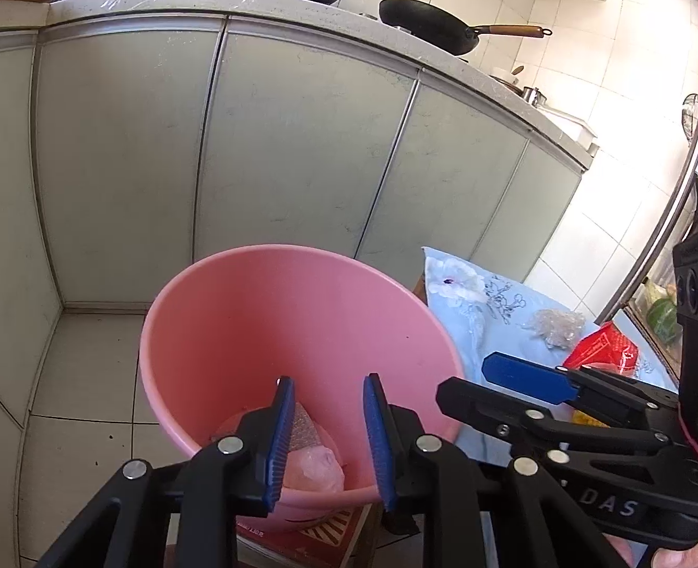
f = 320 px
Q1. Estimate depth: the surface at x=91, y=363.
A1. 554 mm, roughly.

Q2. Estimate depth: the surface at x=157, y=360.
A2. 162 mm, roughly.

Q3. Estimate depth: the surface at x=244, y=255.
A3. 263 mm, roughly.

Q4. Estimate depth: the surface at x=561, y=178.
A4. 870 mm, roughly.

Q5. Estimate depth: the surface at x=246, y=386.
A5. 335 mm, roughly.

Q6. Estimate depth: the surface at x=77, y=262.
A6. 545 mm, roughly.

